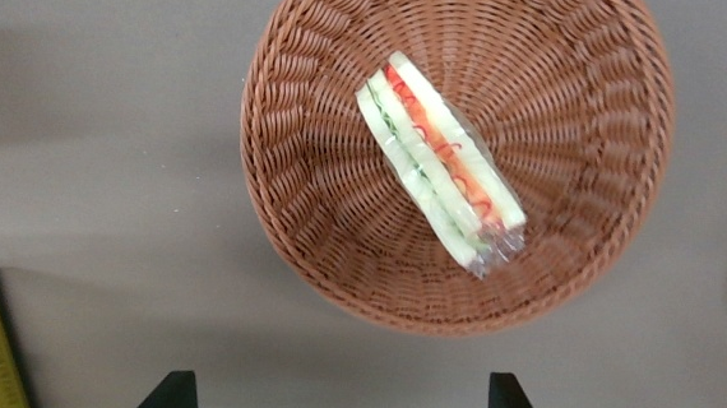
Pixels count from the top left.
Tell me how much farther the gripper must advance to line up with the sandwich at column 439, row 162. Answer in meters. Around 0.146 meters forward.
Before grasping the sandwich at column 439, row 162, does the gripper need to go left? No.
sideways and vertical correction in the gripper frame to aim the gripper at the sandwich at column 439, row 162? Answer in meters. Move 0.046 meters right and 0.064 meters up.
